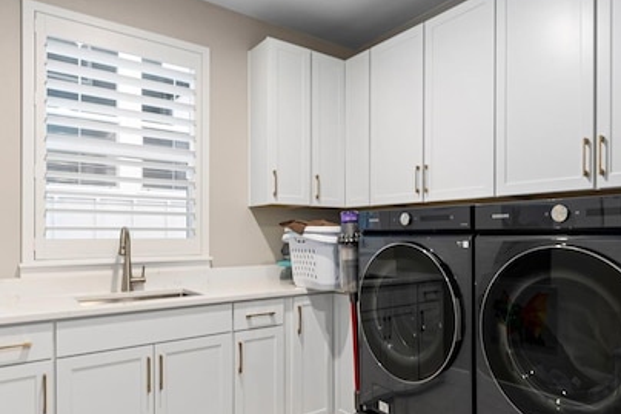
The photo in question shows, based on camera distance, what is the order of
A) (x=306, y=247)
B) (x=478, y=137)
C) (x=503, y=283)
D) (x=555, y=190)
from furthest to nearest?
1. (x=306, y=247)
2. (x=478, y=137)
3. (x=555, y=190)
4. (x=503, y=283)

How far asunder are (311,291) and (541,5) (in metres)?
1.87

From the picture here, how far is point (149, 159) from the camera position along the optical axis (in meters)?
2.82

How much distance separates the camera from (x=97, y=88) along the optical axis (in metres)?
2.69

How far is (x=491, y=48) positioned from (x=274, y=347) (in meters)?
1.91

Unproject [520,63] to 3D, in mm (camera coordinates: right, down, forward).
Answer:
(946, -643, 2024)

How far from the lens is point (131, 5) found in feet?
9.23

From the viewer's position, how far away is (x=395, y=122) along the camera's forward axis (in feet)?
8.96

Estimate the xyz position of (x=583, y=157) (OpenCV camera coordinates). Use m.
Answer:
(1.10, -0.20, 1.76)

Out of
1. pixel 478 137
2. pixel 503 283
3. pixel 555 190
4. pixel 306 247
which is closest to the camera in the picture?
pixel 503 283

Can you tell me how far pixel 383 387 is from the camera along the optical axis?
2.07 meters

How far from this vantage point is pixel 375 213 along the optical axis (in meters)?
2.16

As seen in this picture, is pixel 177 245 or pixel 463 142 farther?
pixel 177 245

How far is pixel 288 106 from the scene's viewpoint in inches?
119

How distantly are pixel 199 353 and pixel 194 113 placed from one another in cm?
140

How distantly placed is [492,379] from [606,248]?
619 mm

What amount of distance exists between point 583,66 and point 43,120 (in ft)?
8.25

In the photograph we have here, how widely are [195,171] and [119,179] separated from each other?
413mm

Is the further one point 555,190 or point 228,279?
point 228,279

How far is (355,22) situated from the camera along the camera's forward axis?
10.5 feet

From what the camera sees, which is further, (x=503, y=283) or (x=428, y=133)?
(x=428, y=133)

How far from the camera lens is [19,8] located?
2.54 m

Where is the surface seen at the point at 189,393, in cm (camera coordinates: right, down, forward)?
(-57, 91, 236)
